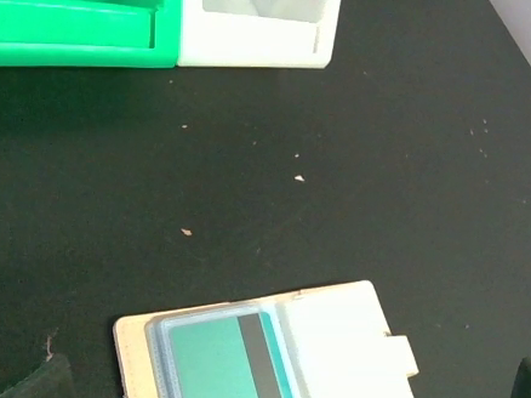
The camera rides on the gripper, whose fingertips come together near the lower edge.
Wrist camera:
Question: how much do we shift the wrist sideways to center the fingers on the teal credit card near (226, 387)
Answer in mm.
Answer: I need to move sideways to line up with the teal credit card near (226, 387), and the move is 31 mm left.

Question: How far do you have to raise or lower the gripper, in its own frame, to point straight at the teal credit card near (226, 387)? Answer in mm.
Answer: In the gripper's own frame, the vertical correction needed to align with the teal credit card near (226, 387) is 86 mm down.

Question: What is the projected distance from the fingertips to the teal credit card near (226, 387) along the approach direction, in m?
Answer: For the fingertips to be even with the teal credit card near (226, 387), the arm must advance 0.088 m.

